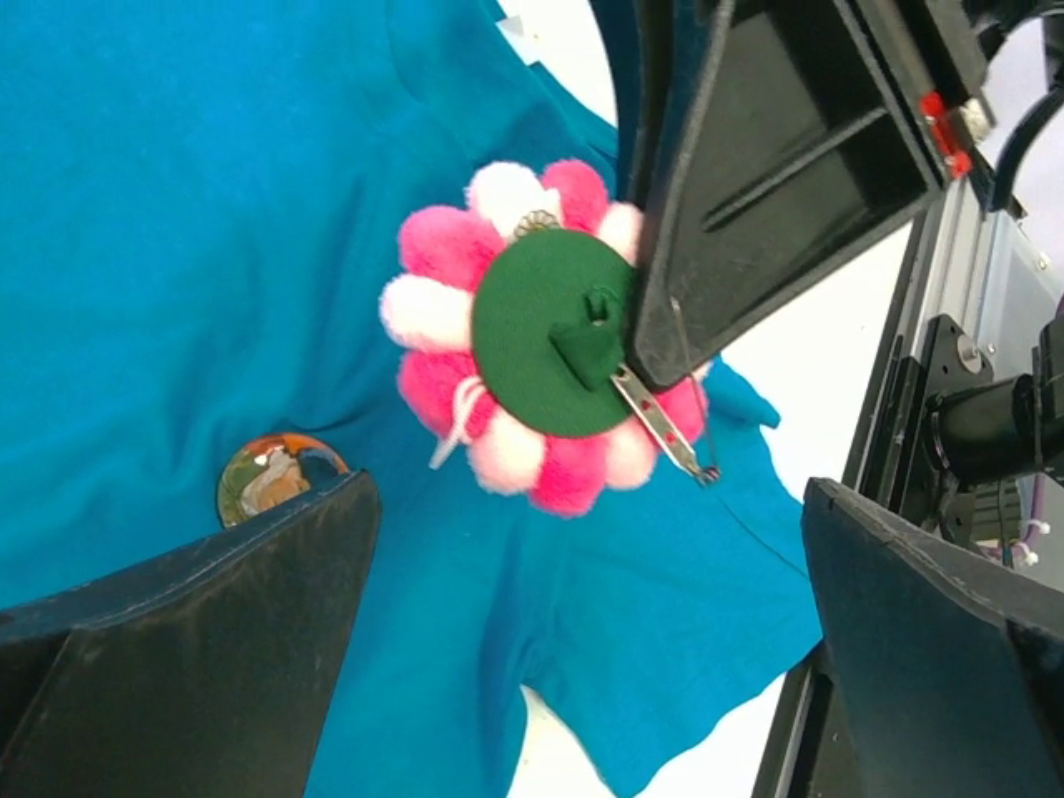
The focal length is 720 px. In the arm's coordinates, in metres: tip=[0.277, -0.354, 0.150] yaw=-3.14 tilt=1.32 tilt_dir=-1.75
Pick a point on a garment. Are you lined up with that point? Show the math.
Garment: pixel (178, 162)
Where the gripper would land if lowered vertically: (588, 489)
Offset right in the image ≈ -0.091 m
Offset up in the image ≈ 0.131 m
Image right, in the arm's axes = (cos(yaw), sin(yaw)) = (cos(-3.14), sin(-3.14)) = (-1.000, -0.002)
Image up, in the arm's axes = (-sin(yaw), cos(yaw)) = (0.002, -1.000)
Move = offset right × image right + offset up × image up = -0.091 × (-1.000, -0.002) + 0.131 × (0.002, -1.000) = (0.091, -0.131) m
Goal = tip + move = (0.277, -0.354) + (0.091, -0.131) = (0.368, -0.485) m
Length of the move = √(0.091² + (-0.131)²) = 0.160 m
Lined up (within 0.02 m)? 0.160 ≥ 0.02, so no
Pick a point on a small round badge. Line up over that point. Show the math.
Small round badge: pixel (286, 464)
Where the gripper would land if lowered vertically: (588, 489)
Offset right in the image ≈ -0.037 m
Offset up in the image ≈ 0.030 m
Image right, in the arm's axes = (cos(yaw), sin(yaw)) = (cos(-3.14), sin(-3.14)) = (-1.000, -0.002)
Image up, in the arm's axes = (-sin(yaw), cos(yaw)) = (0.002, -1.000)
Move = offset right × image right + offset up × image up = -0.037 × (-1.000, -0.002) + 0.030 × (0.002, -1.000) = (0.037, -0.030) m
Goal = tip + move = (0.277, -0.354) + (0.037, -0.030) = (0.314, -0.384) m
Length of the move = √(0.037² + (-0.030)²) = 0.048 m
Lined up already (within 0.02 m)? 0.048 ≥ 0.02, so no
